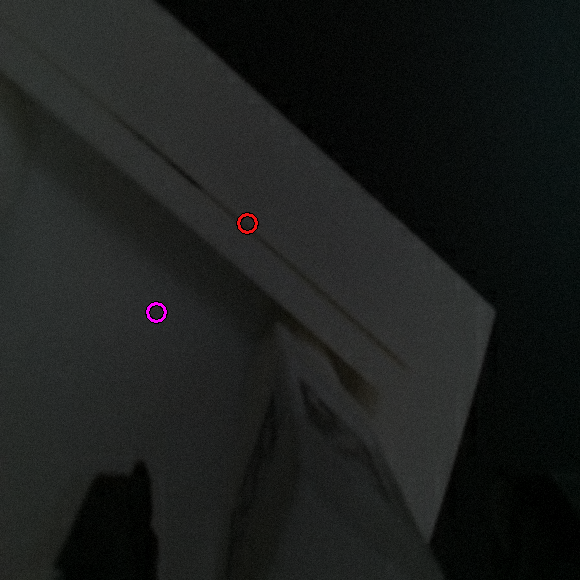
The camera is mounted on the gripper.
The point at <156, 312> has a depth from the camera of 14 centimetres.
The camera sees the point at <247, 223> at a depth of 11 centimetres.
